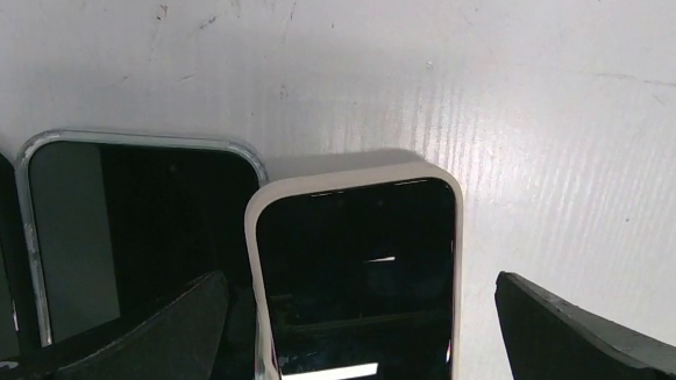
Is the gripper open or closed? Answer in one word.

Open

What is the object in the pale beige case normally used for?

It is normally used for making calls, sending messages and running apps.

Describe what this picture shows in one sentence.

Phones with dark screens lie side by side on a scuffed white surface, with two black gripper fingers reaching in from the bottom of the view.

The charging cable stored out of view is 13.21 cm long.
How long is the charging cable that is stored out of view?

13.21 cm

